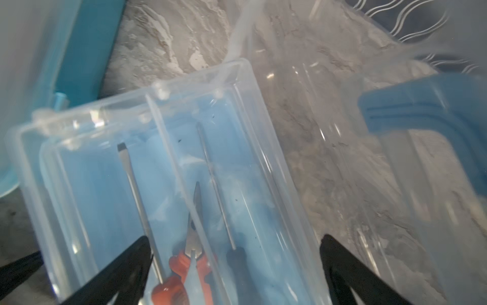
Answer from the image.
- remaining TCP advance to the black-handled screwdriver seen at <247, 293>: 5.1 cm
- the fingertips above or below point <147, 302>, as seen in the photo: above
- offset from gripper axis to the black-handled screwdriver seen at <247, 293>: right 1.2 cm / down 15.2 cm
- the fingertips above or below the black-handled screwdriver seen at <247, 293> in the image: above
